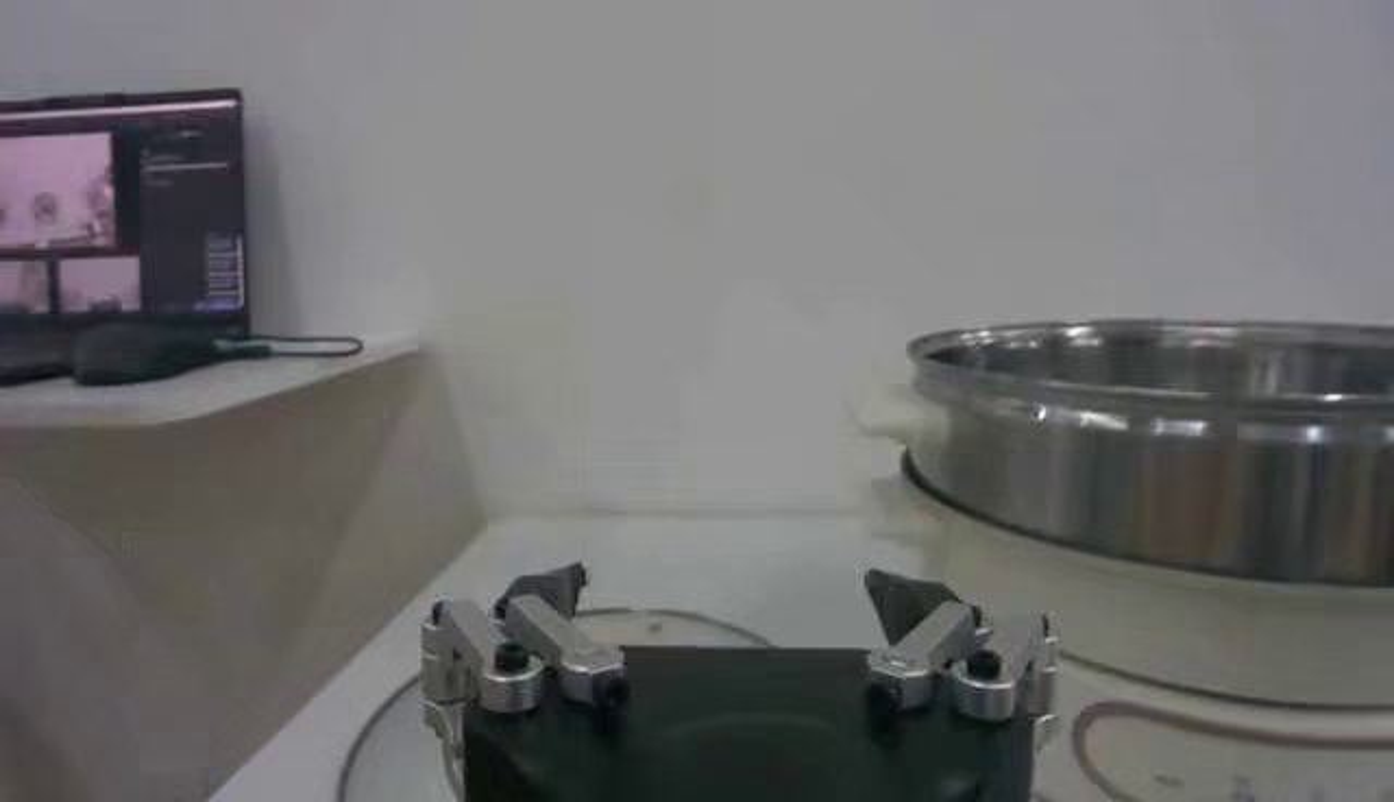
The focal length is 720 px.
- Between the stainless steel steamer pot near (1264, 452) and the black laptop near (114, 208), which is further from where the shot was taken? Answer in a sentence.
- Of the black laptop near (114, 208) and the stainless steel steamer pot near (1264, 452), the more distant from the viewpoint is the black laptop.
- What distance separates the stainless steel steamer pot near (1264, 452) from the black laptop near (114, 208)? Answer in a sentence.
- Between the stainless steel steamer pot near (1264, 452) and the black laptop near (114, 208), the distance is 40.3 inches.
